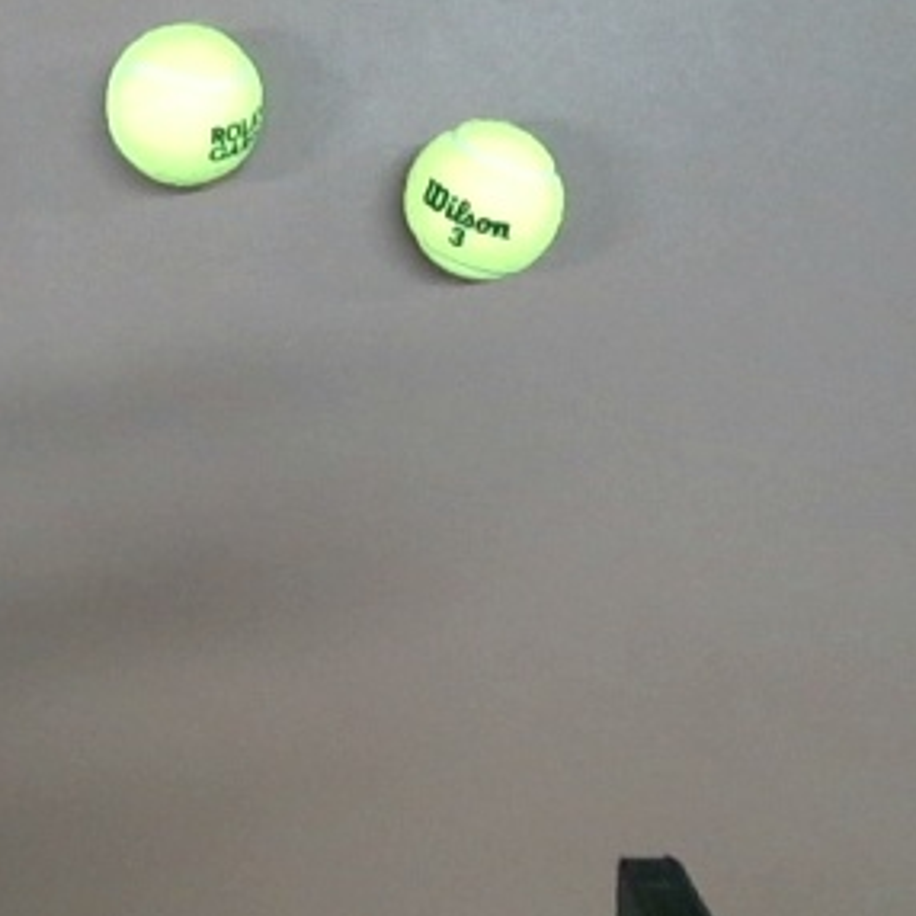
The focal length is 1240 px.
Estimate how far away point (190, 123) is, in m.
0.510
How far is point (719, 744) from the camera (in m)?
0.633
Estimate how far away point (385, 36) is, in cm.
56.2
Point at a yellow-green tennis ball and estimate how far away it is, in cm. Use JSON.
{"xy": [187, 88], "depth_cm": 50.7}
